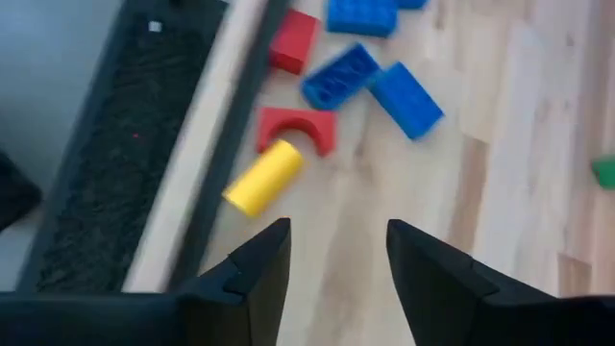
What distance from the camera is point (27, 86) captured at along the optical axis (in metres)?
1.023

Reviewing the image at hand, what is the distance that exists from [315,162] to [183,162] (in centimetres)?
10.7

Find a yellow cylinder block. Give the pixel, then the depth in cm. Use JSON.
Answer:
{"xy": [262, 178], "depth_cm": 22.9}

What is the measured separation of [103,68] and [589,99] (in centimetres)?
67.1

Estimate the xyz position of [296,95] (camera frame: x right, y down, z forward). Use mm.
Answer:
(-12, -70, 273)

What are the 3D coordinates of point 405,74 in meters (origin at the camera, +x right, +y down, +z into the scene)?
(0.084, -0.089, 0.273)

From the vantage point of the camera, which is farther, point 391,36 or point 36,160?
point 36,160

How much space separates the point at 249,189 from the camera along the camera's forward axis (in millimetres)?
225

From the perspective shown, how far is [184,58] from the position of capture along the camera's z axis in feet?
1.731

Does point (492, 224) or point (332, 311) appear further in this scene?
point (492, 224)

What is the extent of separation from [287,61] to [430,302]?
0.230 m

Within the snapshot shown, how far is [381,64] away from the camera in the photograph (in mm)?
293

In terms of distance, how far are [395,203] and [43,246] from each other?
1.671 ft

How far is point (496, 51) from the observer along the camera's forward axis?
32.1 cm

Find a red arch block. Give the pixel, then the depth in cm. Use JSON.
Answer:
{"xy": [298, 114], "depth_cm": 24.0}

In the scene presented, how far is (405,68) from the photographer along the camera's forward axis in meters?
0.274

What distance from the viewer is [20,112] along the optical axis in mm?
1007

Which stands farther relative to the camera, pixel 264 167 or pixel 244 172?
pixel 244 172

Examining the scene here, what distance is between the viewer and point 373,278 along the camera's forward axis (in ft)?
0.858
